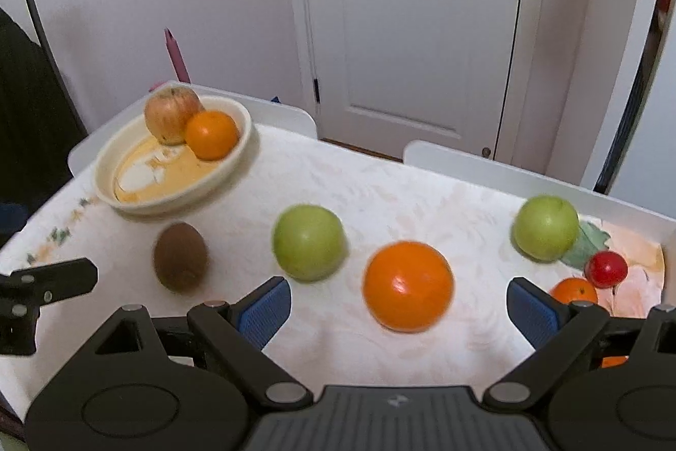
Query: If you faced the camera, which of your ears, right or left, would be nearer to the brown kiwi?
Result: Right.
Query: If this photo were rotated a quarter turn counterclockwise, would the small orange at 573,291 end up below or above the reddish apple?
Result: Above.
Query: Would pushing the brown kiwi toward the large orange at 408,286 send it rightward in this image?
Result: Yes.
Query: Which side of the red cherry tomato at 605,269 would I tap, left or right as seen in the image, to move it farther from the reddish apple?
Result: Left.
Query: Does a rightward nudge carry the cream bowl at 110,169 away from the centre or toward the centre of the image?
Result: Toward the centre.
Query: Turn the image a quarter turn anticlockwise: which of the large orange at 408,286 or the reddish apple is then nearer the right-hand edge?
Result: The large orange.
